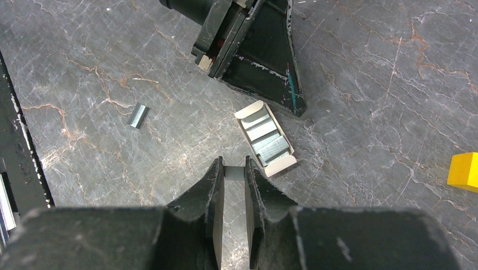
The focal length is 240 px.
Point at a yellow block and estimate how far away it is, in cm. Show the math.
Position in the image: (463, 167)
Edge pixels: (462, 153), (462, 188)
Size in the image = 188 − 153 = 35 px
Real size ≈ 2.7 cm
Depth = focal length × real size / size in the image = 240 × 2.7 / 35 = 18.5 cm
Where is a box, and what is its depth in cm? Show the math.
Position in the image: (268, 140)
Edge pixels: (248, 105), (282, 169)
Size in the image = √((282 − 248)² + (169 − 105)²) = 72 px
Real size ≈ 6.6 cm
Depth = focal length × real size / size in the image = 240 × 6.6 / 72 = 22.0 cm
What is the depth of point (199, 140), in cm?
24.9
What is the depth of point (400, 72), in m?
0.22
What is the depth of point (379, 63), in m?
0.23
